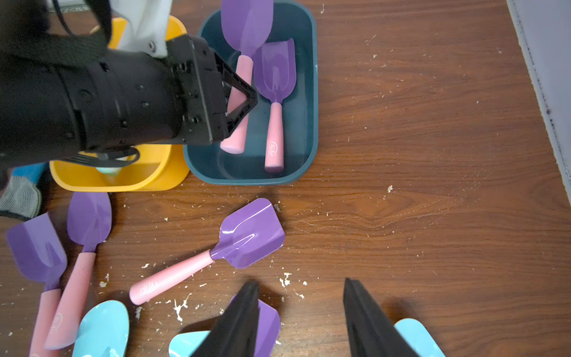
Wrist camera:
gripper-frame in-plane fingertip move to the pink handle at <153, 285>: Left: 0.18 m, down: 0.14 m.
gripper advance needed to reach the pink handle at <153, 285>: 0.11 m.
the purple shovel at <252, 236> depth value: 0.27 m.
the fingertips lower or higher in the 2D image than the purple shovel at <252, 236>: Lower.
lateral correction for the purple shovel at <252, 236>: Left.
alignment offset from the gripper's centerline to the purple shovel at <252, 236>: Left: 0.05 m, down: 0.10 m.
